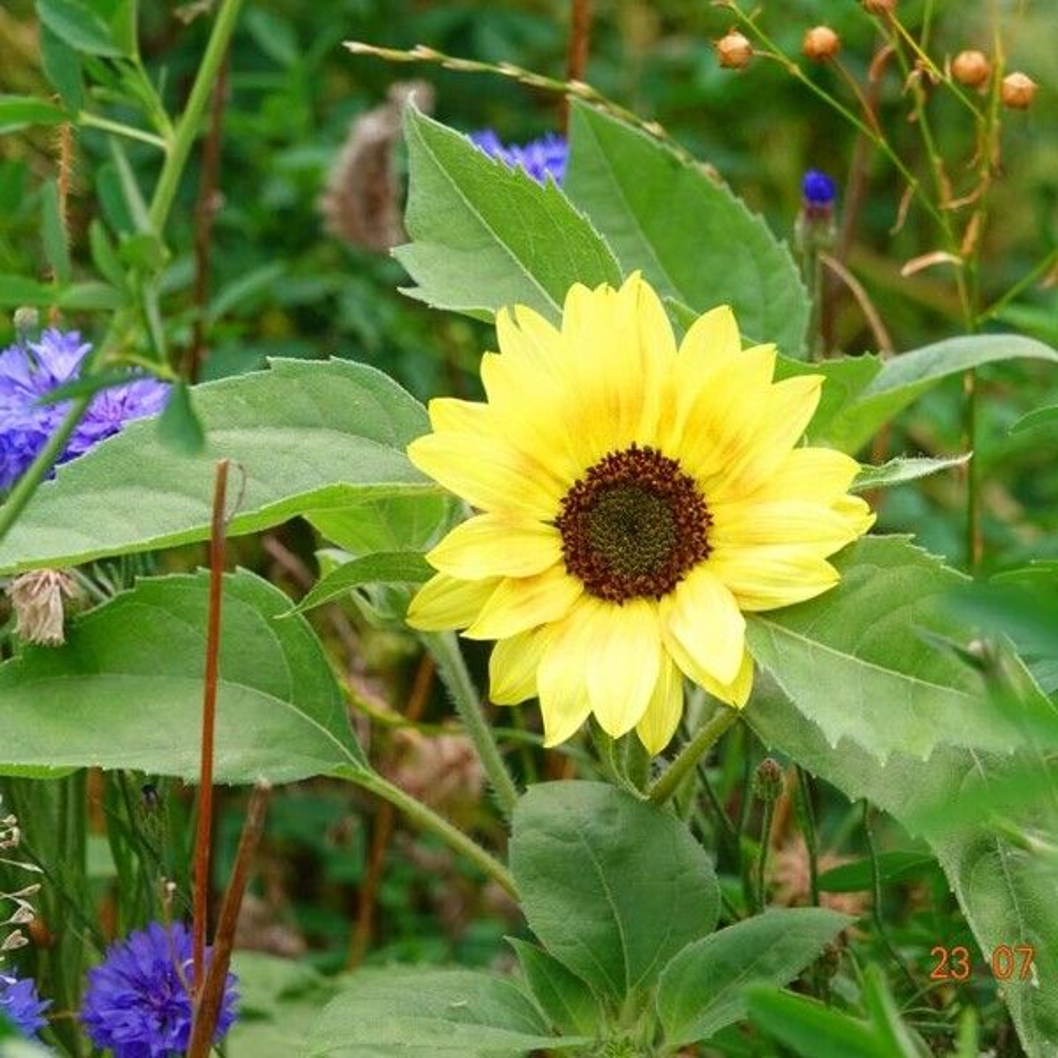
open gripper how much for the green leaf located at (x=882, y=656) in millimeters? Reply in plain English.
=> About 60 millimetres, judging by the image.
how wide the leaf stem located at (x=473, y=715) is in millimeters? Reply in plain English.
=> That'd be about 6 millimetres.
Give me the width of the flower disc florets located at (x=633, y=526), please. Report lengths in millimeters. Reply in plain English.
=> Probably around 39 millimetres.
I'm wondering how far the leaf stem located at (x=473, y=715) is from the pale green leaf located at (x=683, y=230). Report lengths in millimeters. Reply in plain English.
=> Around 169 millimetres.
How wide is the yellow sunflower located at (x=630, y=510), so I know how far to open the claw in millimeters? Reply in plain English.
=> Around 113 millimetres, I'd say.
